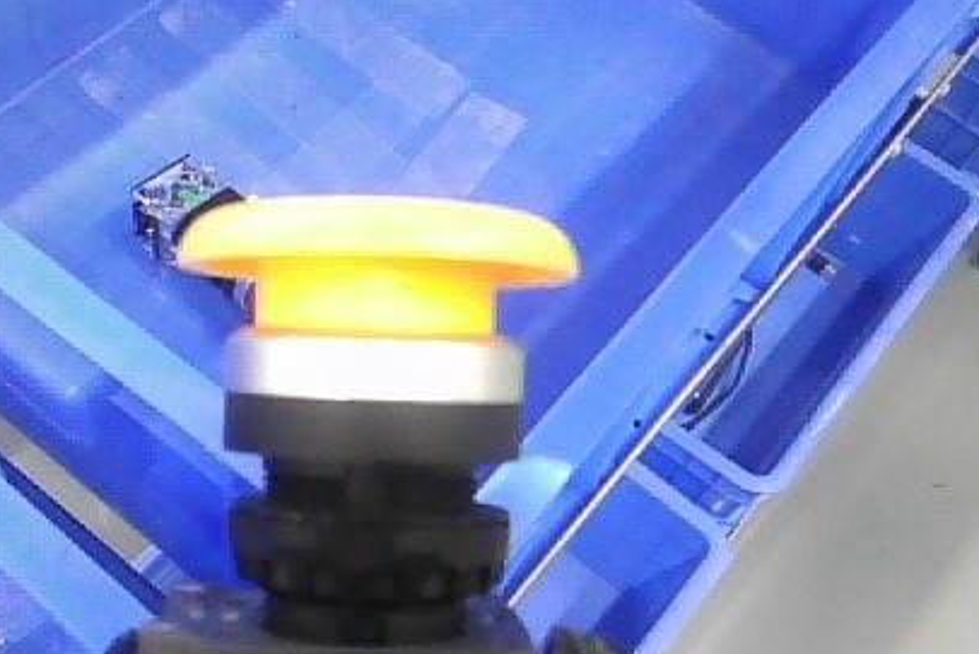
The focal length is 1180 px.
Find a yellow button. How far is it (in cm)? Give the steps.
Position in the image: (350, 266)
Edges: (182, 266), (577, 266)
Size in the image = 577 - 182 = 395 px
Physical size: about 3.5 cm
Distance = focal length * physical size / size in the image = 1180 * 3.5 / 395 = 10.5 cm
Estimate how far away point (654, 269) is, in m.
0.530
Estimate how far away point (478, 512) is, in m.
0.105
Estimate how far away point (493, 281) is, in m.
0.101
